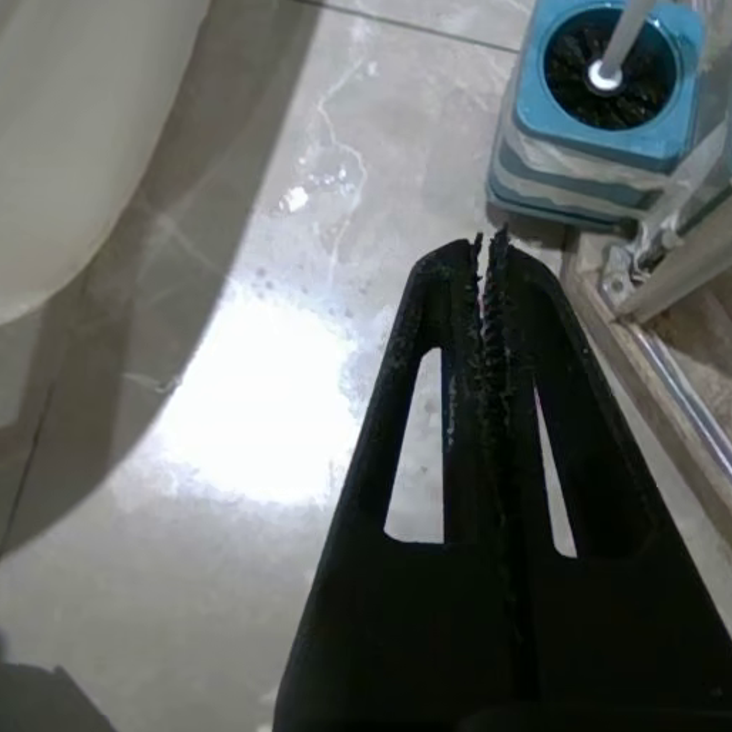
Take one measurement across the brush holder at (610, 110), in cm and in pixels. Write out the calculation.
Real size ≈ 10.6 cm
Edges: (509, 89), (693, 128)
Apparent size = √((693 − 509)² + (128 − 89)²) = 188 px
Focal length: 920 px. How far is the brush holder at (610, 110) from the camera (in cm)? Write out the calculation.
Depth = focal length × real size / apparent size = 920 × 10.6 / 188 = 51.9 cm
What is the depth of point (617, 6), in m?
0.54
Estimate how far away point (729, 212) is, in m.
0.45
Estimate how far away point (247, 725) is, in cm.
60.8
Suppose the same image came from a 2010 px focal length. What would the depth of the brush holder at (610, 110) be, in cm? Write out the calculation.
Depth = focal length × real size / apparent size = 2010 × 10.6 / 188 = 113.3 cm
